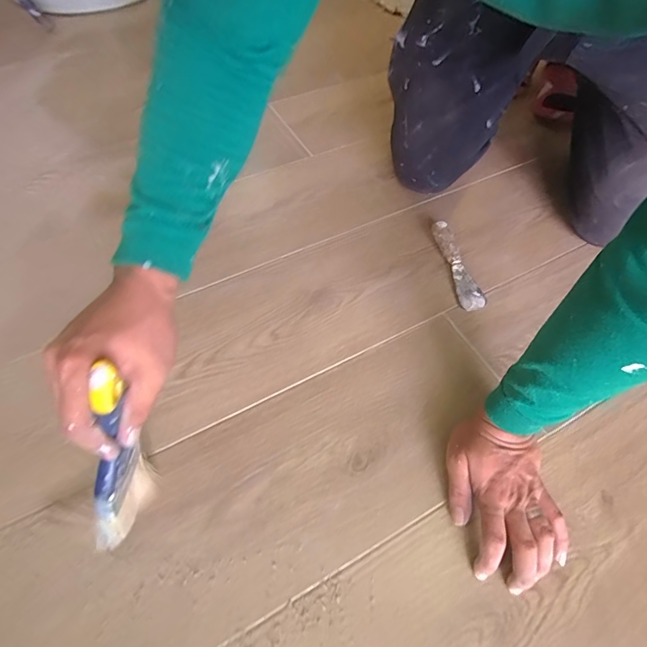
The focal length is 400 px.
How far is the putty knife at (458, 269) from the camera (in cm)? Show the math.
Edge pixels: (432, 223), (478, 310)
Real size across the line of sight ≈ 15.0 cm
Size in the image = sqrt((478 - 432)^2 + (310 - 223)^2) = 98 px
Distance from the camera = focal length * real size / size in the image = 400 * 15.0 / 98 = 61.2 cm
